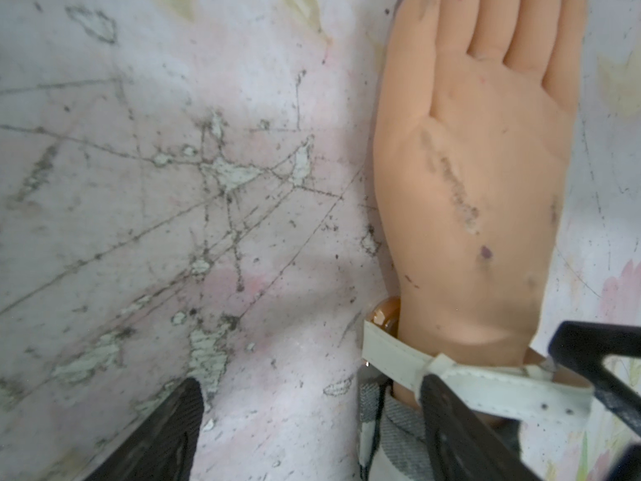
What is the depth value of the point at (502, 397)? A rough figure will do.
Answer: Around 9 centimetres.
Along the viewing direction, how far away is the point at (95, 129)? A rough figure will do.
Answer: Around 7 centimetres.
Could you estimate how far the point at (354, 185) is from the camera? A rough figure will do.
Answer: Around 12 centimetres.
